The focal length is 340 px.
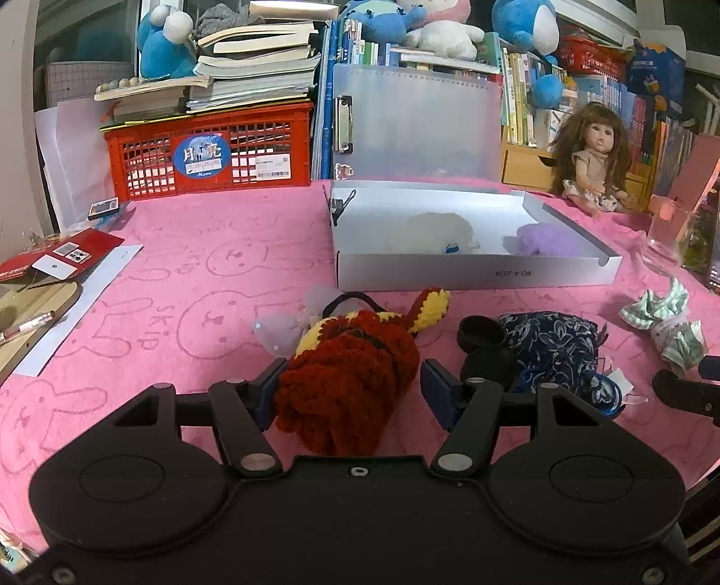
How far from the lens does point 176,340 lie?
20.9 centimetres

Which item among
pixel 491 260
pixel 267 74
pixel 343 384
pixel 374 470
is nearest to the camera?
pixel 374 470

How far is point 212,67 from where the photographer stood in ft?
1.385

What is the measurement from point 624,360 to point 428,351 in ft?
0.542

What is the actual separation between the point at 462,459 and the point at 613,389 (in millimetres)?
150

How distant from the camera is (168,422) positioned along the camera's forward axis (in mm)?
68

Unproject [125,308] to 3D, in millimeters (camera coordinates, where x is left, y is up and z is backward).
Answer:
(197, -21, -234)

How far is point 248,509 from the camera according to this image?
46 millimetres

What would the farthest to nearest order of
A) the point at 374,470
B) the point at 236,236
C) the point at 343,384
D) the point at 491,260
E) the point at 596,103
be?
the point at 596,103 → the point at 236,236 → the point at 491,260 → the point at 343,384 → the point at 374,470

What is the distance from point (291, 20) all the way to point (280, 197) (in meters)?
0.329

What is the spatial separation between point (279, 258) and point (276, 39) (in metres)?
0.377

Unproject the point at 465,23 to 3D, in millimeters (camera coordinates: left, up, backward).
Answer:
(-236, 573, -546)

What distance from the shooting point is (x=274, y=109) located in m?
0.473

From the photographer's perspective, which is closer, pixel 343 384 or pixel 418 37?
pixel 343 384

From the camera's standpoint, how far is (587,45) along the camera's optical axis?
20.33 inches

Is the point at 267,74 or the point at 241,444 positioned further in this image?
the point at 267,74

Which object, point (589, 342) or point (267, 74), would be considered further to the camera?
point (267, 74)

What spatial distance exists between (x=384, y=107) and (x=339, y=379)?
0.526 m

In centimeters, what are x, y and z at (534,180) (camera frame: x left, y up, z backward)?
(-37.2, 21.8, -61.6)

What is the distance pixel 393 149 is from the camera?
556 millimetres

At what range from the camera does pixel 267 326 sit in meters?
0.224

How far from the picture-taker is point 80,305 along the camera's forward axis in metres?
0.231

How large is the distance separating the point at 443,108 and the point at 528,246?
1.186ft
